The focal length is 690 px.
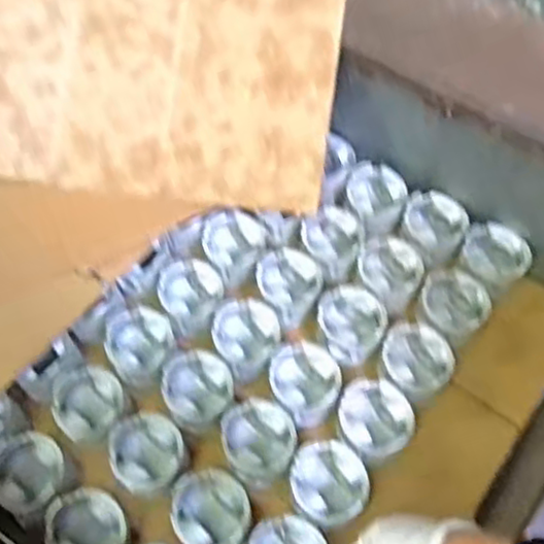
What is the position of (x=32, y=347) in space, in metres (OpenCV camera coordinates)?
(-0.327, 0.102, 0.943)

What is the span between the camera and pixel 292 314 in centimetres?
96.9

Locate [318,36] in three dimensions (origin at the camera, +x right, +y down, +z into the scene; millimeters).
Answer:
(67, -335, 967)

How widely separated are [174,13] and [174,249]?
354 millimetres

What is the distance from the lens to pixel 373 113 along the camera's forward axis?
1.013 metres

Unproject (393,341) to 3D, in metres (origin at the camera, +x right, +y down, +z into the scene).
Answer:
(0.159, 0.090, 0.930)

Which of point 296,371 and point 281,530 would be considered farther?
point 296,371

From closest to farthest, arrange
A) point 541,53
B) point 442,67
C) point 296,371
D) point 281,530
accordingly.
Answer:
1. point 281,530
2. point 296,371
3. point 442,67
4. point 541,53

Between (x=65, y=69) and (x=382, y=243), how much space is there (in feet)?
1.787

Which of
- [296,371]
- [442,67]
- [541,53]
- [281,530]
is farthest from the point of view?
[541,53]

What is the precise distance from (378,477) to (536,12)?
1.483 metres

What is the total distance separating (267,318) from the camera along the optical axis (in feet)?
3.154

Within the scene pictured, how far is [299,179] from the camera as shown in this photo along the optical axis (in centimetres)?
95.9

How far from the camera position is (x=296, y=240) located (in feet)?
3.432

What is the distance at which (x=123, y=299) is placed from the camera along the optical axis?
3.205ft

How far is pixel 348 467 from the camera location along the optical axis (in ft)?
2.808

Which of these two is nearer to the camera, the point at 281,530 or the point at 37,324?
the point at 281,530

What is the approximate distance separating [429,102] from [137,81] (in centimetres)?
42.9

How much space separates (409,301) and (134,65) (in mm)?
535

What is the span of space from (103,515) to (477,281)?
1.892 ft

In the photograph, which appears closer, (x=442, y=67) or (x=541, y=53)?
(x=442, y=67)

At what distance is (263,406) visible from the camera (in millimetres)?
899

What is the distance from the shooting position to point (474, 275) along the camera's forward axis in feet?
3.233
